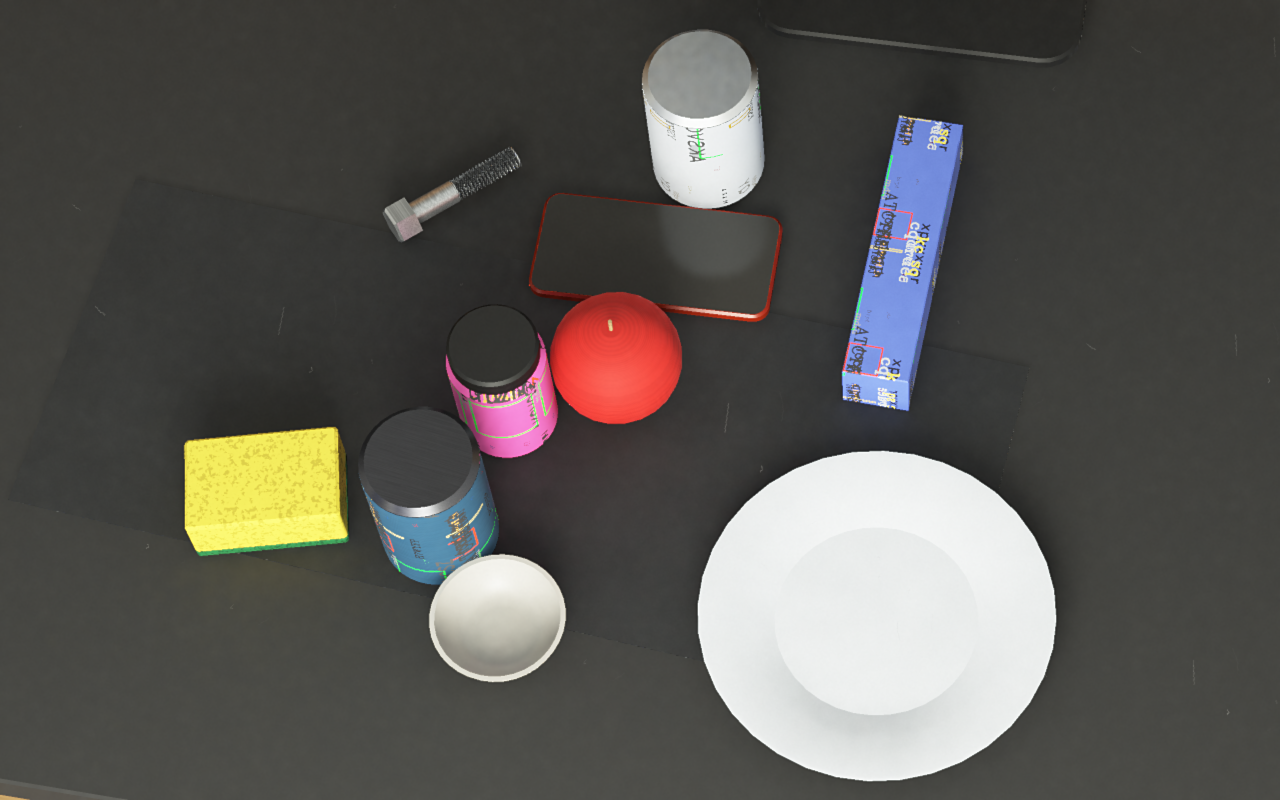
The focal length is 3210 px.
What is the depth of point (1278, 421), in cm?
202.2
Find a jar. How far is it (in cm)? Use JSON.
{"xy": [501, 380], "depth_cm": 196.0}
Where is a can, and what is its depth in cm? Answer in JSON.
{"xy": [428, 493], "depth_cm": 192.0}
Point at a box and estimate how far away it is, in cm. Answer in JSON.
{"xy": [902, 263], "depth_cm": 204.6}
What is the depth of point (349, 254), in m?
2.126
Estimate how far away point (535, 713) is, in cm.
197.1
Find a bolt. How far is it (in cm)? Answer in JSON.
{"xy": [447, 194], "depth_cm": 211.9}
